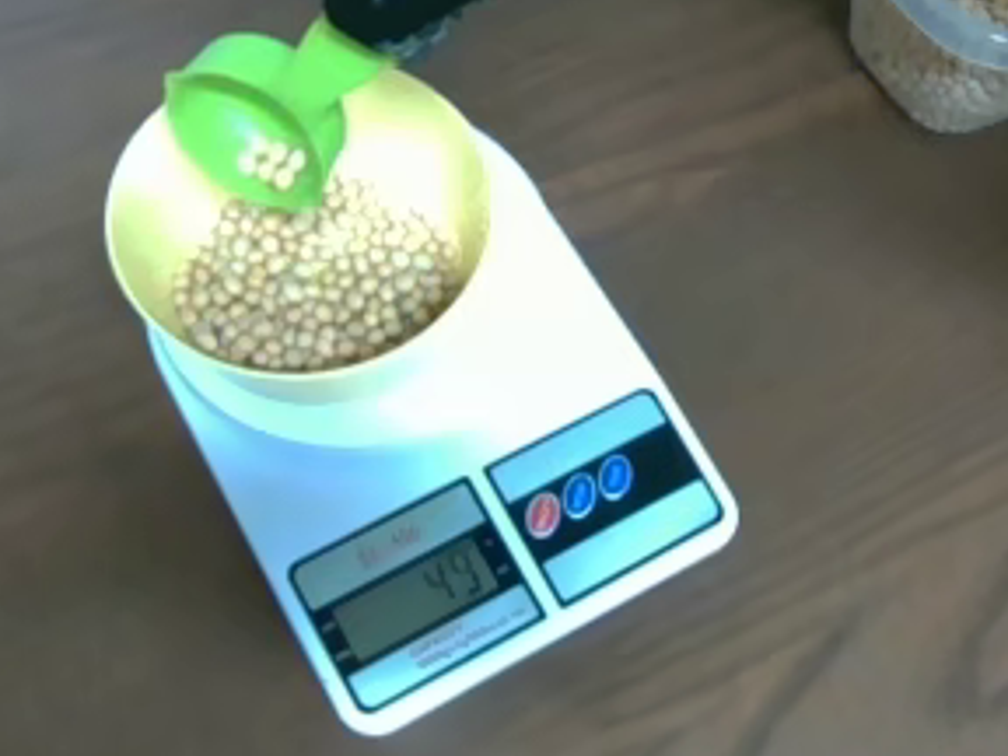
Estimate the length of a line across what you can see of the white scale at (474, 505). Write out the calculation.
True size: about 14.9 cm
Edge pixels: (253, 546), (624, 329)
Size in pixels = sqrt((624 - 253)^2 + (546 - 329)^2) = 430 px
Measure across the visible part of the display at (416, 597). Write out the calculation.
True size: about 5.2 cm
Edge pixels: (343, 637), (485, 561)
Size in pixels = sqrt((485 - 343)^2 + (637 - 561)^2) = 161 px
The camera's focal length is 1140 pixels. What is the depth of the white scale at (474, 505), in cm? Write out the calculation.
Distance = focal length * true size / size in pixels = 1140 * 14.9 / 430 = 39.5 cm
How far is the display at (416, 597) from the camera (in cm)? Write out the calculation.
Distance = focal length * true size / size in pixels = 1140 * 5.2 / 161 = 36.8 cm
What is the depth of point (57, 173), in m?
0.437
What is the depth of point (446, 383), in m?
0.392
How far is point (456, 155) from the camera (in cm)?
37.0
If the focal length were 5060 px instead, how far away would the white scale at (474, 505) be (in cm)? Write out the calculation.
Distance = focal length * true size / size in pixels = 5060 * 14.9 / 430 = 175.3 cm
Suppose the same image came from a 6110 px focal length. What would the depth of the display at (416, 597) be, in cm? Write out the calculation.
Distance = focal length * true size / size in pixels = 6110 * 5.2 / 161 = 197.3 cm
